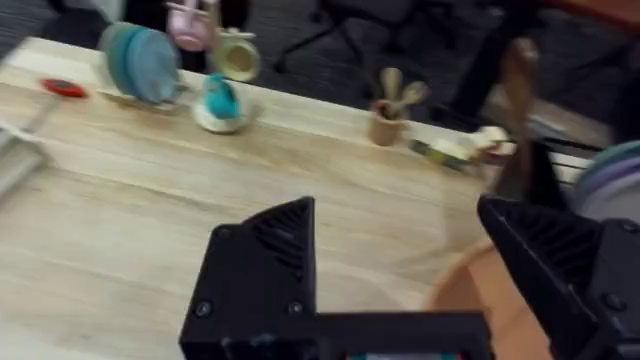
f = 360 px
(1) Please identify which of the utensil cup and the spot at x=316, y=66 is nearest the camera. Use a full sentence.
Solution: Between the utensil cup and the spot at x=316, y=66, the one closer to the camera is the utensil cup.
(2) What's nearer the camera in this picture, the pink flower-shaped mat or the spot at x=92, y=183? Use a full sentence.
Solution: I don't see the pink flower-shaped mat anywhere in the frame.
